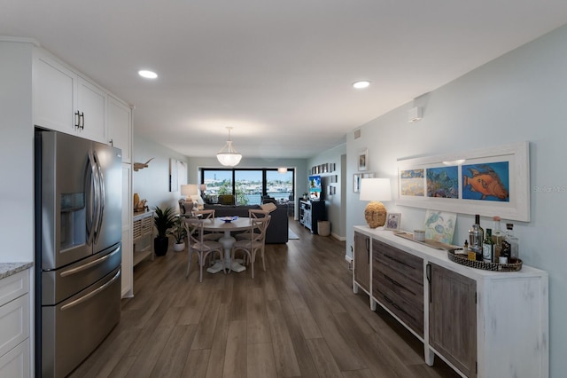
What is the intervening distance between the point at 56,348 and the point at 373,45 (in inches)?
122

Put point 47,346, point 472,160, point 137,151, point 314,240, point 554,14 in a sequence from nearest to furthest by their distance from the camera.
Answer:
point 554,14 → point 47,346 → point 472,160 → point 137,151 → point 314,240

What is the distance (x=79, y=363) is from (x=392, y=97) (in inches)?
151

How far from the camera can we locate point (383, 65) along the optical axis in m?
2.21

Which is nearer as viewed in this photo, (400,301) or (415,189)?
(400,301)

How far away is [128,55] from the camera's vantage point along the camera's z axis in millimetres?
2053

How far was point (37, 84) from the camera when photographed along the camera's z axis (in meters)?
1.90

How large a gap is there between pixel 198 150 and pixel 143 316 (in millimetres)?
5503

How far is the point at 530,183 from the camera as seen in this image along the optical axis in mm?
1854

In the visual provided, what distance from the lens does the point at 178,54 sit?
204 centimetres

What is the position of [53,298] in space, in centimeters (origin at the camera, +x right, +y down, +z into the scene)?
(-162, 77, 187)

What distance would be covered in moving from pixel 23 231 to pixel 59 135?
0.71 meters

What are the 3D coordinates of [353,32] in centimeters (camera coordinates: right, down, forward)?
(46, -102, 173)

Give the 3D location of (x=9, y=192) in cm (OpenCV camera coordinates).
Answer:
(-190, 3, 184)

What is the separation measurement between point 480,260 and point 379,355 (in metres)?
1.14

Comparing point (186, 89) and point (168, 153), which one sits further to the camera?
point (168, 153)

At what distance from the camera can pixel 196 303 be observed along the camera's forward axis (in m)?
3.23

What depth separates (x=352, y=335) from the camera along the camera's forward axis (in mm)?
2555

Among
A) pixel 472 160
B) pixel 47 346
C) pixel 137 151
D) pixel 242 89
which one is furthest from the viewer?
pixel 137 151

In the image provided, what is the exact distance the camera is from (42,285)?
1.86 m

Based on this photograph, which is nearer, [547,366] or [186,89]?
[547,366]

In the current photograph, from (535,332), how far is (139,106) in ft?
14.1

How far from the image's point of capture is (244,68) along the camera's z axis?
228 cm
